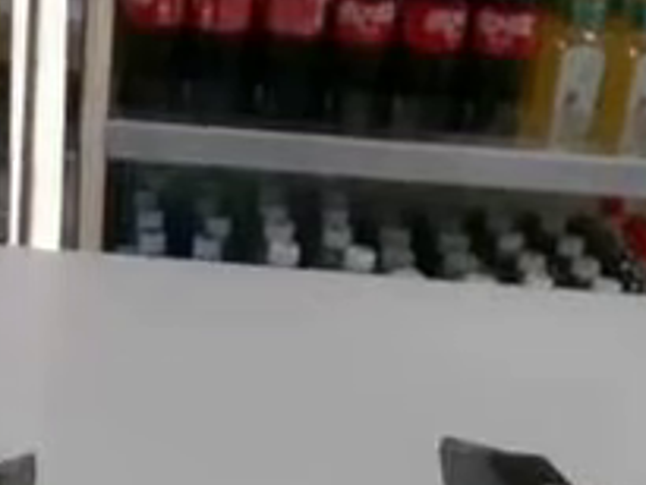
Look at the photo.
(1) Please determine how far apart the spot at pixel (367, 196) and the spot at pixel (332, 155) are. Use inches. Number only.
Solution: 10.5
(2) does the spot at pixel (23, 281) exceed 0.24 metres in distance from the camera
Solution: yep
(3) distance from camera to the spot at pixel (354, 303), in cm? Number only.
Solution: 51.7
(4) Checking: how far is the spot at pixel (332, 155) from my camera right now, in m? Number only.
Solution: 1.060
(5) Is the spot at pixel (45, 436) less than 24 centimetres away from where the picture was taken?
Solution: nope
